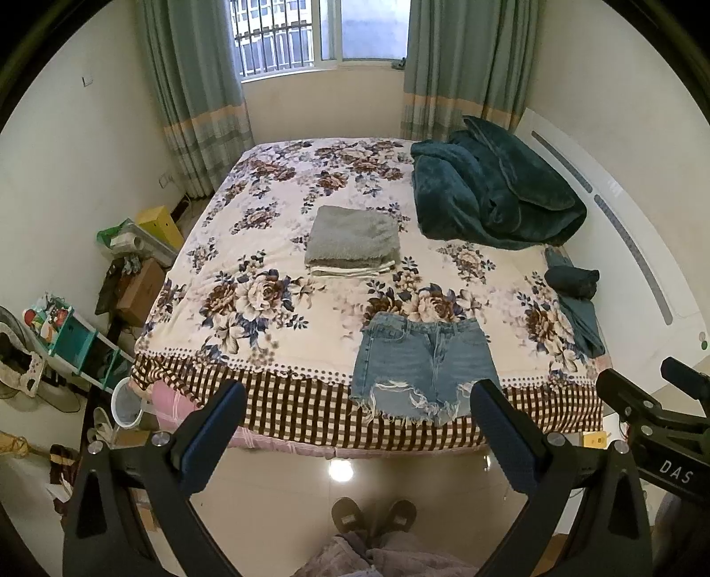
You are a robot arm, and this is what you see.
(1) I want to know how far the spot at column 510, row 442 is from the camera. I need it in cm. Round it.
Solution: Somewhere near 8 centimetres.
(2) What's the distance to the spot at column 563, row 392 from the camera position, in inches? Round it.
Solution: 27 inches from the camera.
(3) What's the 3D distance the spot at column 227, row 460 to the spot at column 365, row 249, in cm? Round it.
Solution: 109 centimetres
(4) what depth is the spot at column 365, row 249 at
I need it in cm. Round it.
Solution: 84 centimetres or so.
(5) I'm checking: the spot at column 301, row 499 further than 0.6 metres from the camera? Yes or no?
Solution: yes
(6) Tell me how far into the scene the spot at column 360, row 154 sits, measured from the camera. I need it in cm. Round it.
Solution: It's 142 centimetres away.
